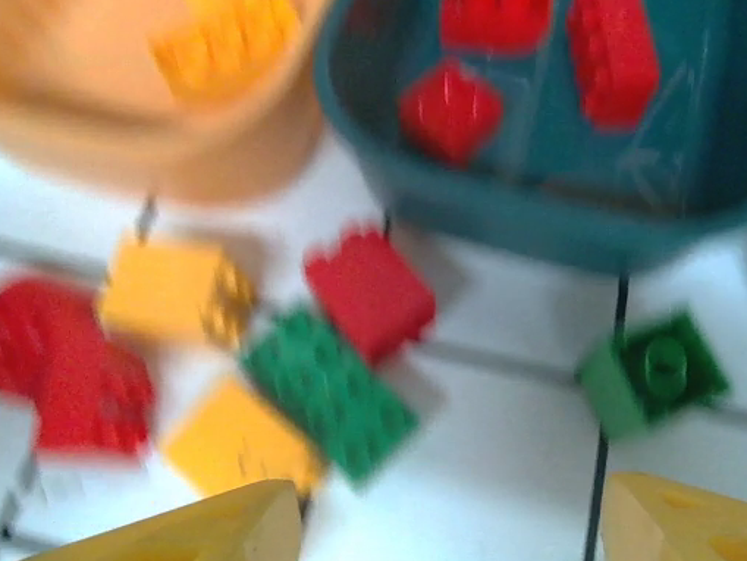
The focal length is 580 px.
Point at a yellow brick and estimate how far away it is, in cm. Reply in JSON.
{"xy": [182, 292], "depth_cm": 19.7}
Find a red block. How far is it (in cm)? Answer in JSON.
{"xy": [372, 295], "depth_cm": 19.7}
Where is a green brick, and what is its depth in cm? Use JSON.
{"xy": [304, 369], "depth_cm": 19.9}
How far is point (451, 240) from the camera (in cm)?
23.0
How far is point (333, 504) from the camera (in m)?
0.202
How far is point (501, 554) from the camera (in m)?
0.197
